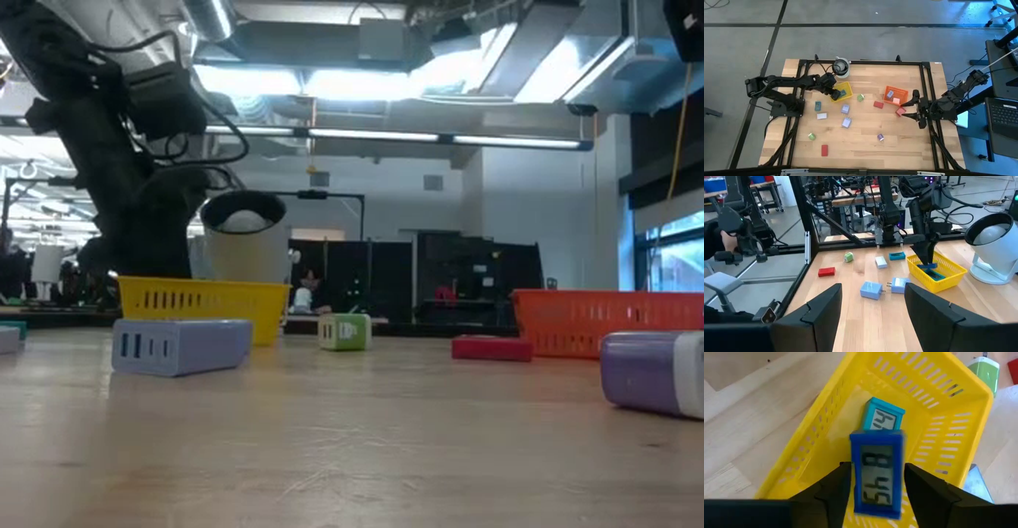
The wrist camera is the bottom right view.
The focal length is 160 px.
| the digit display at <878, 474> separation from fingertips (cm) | 0.4 |
